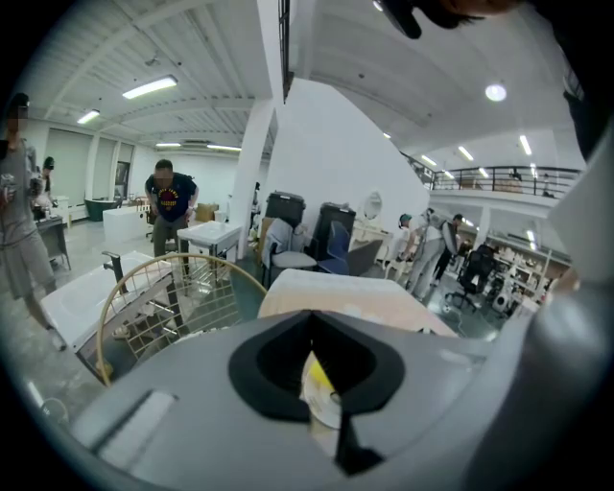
Of point (257,134) and point (298,115), the one farther from the camera is point (298,115).
A straight line from point (399,230) to point (246,114) would be 422 cm long.
The estimated depth of point (409,162) from the camera is 423 cm.
The distance of point (257,134) from point (247,258) is about 176 cm.
Point (303,214) is at a depth of 272 cm.
